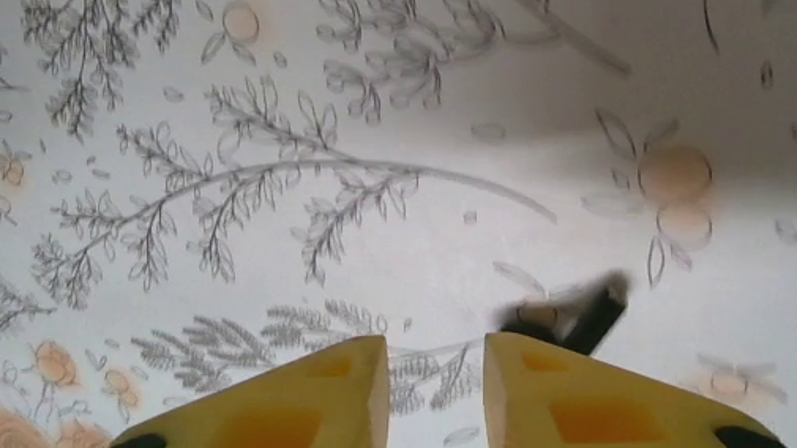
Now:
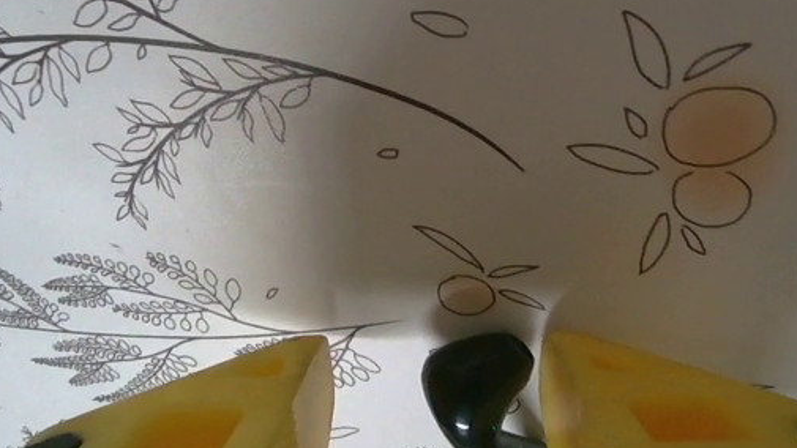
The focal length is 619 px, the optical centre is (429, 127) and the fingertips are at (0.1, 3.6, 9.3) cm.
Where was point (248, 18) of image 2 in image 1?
[377, 142]
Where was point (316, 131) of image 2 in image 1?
[424, 208]
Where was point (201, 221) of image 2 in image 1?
[358, 277]
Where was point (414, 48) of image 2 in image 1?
[475, 148]
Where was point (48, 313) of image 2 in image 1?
[262, 353]
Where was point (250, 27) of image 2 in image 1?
[379, 148]
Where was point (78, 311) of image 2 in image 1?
[281, 349]
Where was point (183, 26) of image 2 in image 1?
[341, 151]
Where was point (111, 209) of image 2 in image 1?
[301, 273]
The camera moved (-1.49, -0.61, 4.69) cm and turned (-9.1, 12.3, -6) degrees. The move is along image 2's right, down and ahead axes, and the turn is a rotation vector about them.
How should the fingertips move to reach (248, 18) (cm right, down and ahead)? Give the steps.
In image 1: (377, 142)
Lens distortion: small, but the point shifts too little to triangulate reliably
Depth ≈ 7.8 cm
Right of the camera = (x − centre x) × depth / focal length = (248 − 429) × 7.8 / 619 = -2.3 cm
Down from the camera = (y − centre y) × depth / focal length = (18 − 127) × 7.8 / 619 = -1.4 cm
Offset = (right, down, depth) − fingertips = (-2.3, -1.4, 7.8) − (0.1, 3.6, 9.3) = (-2.4, -5.0, -1.5) cm
Between the fingers? no
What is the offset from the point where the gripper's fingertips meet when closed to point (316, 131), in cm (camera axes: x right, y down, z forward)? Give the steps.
In image 1: (424, 208)
Lens distortion: small
With the camera's turn undone = (424, 208) rotated by (9.1, -12.3, 6) degrees = (286, 102)
Parallax in x = 286 − 316 = -30 px
Pixels from centre = 286 − 429 = -143 px
Depth = (focal length × move right − pixels from centre × move ahead) / parallax = (619 × (-1.49) − (-143) × 4.69) / (-30) = (-922.31 − (-670.67)) / (-30) = -251.64 / (-30) = 8.4 cm
Right of the camera = (x − centre x) × depth / focal length = (316 − 429) × 8.4 / 619 = -1.5 cm
Down from the camera = (y − centre y) × depth / focal length = (131 − 127) × 8.4 / 619 = 0.1 cm
Offset = (right, down, depth) − fingertips = (-1.5, 0.1, 8.4) − (0.1, 3.6, 9.3) = (-1.6, -3.5, -0.9) cm
Between the fingers? no
